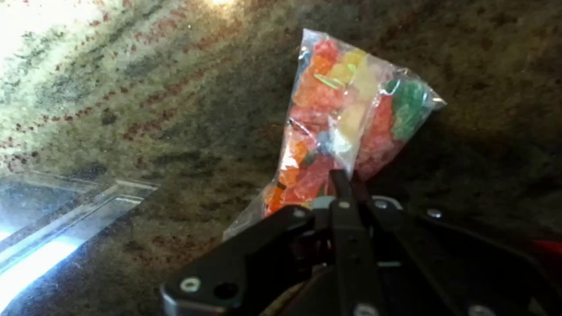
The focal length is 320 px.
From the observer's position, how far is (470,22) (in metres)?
0.179

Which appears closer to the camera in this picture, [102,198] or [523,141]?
[523,141]

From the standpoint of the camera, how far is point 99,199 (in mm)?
225

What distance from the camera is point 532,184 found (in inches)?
7.88

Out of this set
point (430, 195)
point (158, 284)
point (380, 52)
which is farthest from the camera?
point (158, 284)

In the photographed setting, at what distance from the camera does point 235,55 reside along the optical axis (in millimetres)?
193

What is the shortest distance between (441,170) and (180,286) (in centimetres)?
17.4

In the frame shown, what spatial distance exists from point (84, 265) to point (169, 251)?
68 mm

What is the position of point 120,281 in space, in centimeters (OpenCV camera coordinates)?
(-12.3, 9.2, 24.2)

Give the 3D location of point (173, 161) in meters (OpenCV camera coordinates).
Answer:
(-0.073, 0.001, 0.213)

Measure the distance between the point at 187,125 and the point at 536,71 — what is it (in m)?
0.208

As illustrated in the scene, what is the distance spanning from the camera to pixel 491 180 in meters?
0.201

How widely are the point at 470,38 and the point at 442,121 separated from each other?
4.8cm

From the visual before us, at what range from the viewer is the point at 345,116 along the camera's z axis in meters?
0.162

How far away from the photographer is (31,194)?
0.228 metres

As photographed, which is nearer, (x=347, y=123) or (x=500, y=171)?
(x=347, y=123)

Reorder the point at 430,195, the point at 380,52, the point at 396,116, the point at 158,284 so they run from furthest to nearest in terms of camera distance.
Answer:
the point at 158,284 → the point at 430,195 → the point at 380,52 → the point at 396,116

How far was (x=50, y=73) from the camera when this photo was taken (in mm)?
204

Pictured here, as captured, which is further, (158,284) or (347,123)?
(158,284)

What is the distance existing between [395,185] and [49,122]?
230 mm

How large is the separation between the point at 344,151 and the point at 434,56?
82 millimetres

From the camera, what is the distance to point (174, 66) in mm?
197

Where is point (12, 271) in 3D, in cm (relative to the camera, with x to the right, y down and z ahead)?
(-20.8, 8.6, 24.7)
